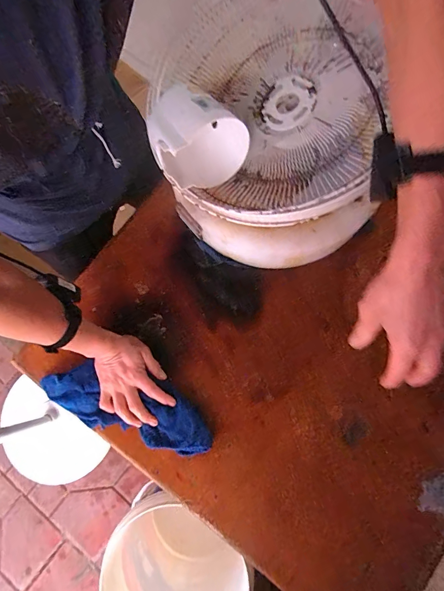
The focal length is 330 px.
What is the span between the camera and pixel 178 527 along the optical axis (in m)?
0.957

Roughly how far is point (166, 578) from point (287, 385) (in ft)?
2.157

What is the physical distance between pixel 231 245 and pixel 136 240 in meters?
0.212

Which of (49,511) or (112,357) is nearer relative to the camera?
(112,357)

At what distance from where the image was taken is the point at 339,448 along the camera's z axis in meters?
0.590

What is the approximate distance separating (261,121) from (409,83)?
0.332 metres

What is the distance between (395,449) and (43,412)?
0.931 meters

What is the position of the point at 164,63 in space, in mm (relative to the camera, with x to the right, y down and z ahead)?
(-104, -417, 595)

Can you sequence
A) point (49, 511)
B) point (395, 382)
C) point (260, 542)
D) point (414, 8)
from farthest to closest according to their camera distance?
point (49, 511) → point (260, 542) → point (395, 382) → point (414, 8)

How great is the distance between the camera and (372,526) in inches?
22.07

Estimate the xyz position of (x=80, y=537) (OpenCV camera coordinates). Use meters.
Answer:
(-0.423, 0.725, 0.992)

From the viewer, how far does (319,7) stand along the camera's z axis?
1.810ft

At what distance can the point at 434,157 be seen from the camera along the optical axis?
28.1 centimetres

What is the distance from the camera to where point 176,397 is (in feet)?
1.956

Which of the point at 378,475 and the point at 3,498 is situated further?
the point at 3,498

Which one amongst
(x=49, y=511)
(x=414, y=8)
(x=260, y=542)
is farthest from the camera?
(x=49, y=511)

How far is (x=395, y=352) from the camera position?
0.353 metres

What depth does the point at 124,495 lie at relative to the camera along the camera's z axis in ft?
3.340

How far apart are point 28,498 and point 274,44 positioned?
135.0 cm

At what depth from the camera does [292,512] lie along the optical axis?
576mm

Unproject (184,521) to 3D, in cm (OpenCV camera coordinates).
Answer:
(-11.0, 66.1, 96.7)

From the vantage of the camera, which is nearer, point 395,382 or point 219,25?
point 395,382

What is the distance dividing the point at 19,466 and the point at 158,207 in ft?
3.019
